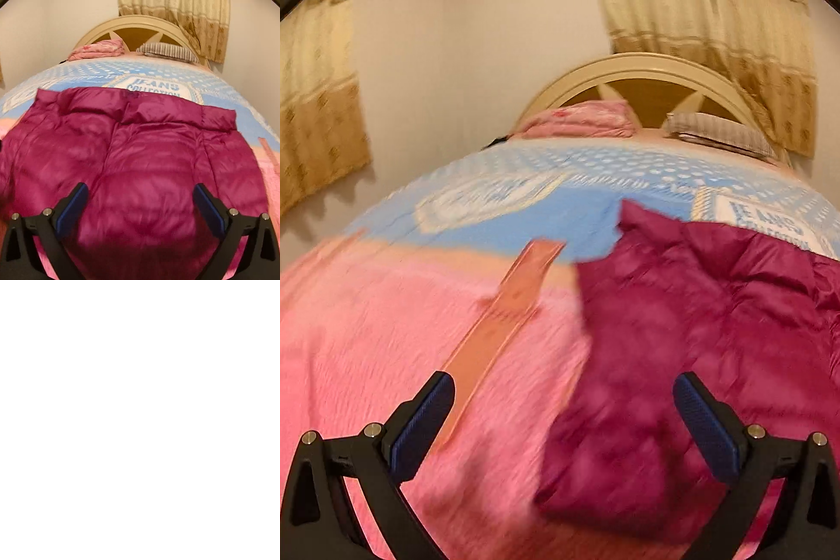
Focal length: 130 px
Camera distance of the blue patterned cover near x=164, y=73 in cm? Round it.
59 centimeters
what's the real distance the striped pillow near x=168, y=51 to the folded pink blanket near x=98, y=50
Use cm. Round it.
70 centimeters
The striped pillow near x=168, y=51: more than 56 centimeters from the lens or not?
Yes
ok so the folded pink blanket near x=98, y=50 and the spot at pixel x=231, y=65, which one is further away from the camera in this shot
The spot at pixel x=231, y=65
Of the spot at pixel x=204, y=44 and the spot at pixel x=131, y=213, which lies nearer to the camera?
The spot at pixel x=131, y=213
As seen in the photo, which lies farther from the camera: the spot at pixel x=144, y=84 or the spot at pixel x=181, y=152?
The spot at pixel x=144, y=84
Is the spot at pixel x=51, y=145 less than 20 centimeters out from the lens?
Yes
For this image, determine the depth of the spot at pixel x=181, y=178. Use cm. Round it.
12 centimeters
